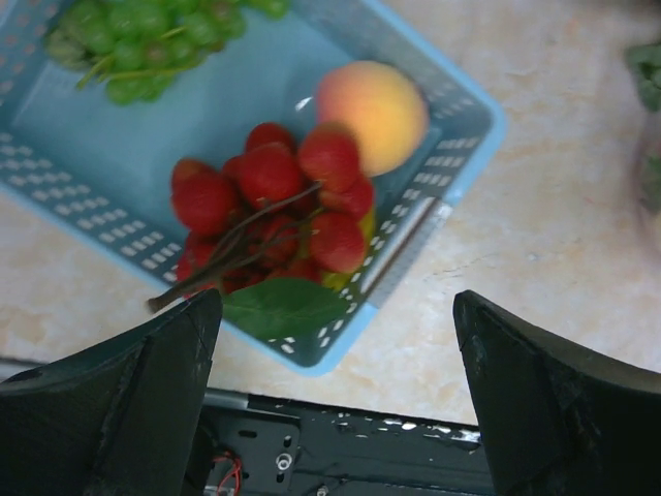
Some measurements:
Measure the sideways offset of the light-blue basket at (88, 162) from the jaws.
Left by 18.8 centimeters
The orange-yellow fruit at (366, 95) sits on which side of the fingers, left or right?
Right
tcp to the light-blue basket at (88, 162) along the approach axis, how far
15.9 centimeters
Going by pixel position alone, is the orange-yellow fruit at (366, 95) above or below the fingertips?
Above
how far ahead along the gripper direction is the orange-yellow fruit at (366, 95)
14.8 centimeters
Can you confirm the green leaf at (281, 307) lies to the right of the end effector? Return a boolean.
False
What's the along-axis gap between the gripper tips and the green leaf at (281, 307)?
3.1 centimeters
